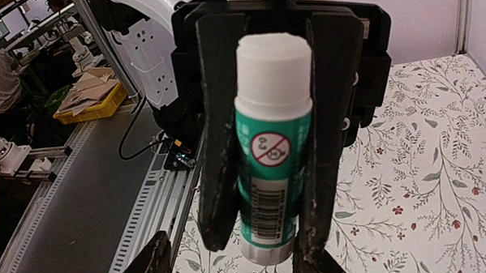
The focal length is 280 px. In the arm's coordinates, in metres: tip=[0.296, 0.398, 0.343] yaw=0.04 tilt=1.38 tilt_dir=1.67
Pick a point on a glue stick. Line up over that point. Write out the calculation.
Glue stick: at (273, 104)
Spot straight below the gripper: below the picture
Error right in the picture: about 0.028 m
Error up in the picture: about 0.005 m
Picture right, in the arm's axes = (cos(yaw), sin(yaw)) = (cos(0.04), sin(0.04)) = (0.999, 0.040)
Picture up, in the arm's axes = (-sin(yaw), cos(yaw)) = (-0.040, 0.999)
Move = error right * picture right + error up * picture up = 0.028 * (0.999, 0.040) + 0.005 * (-0.040, 0.999) = (0.028, 0.006) m
New position = tip + move = (0.296, 0.398) + (0.028, 0.006) = (0.324, 0.404) m
Length of the move = sqrt(0.028^2 + 0.006^2) = 0.029 m
Lined up already (within 0.02 m)? 0.029 >= 0.02, so no
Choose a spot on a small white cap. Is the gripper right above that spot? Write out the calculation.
Small white cap: at (273, 61)
Spot straight below the gripper: below the picture
Error right in the picture: about 0.031 m
Error up in the picture: about 0.008 m
Picture right, in the arm's axes = (cos(yaw), sin(yaw)) = (cos(0.04), sin(0.04)) = (0.999, 0.040)
Picture up, in the arm's axes = (-sin(yaw), cos(yaw)) = (-0.040, 0.999)
Move = error right * picture right + error up * picture up = 0.031 * (0.999, 0.040) + 0.008 * (-0.040, 0.999) = (0.031, 0.009) m
New position = tip + move = (0.296, 0.398) + (0.031, 0.009) = (0.327, 0.407) m
Length of the move = sqrt(0.031^2 + 0.009^2) = 0.032 m
Lined up (within 0.02 m)? 0.032 >= 0.02, so no
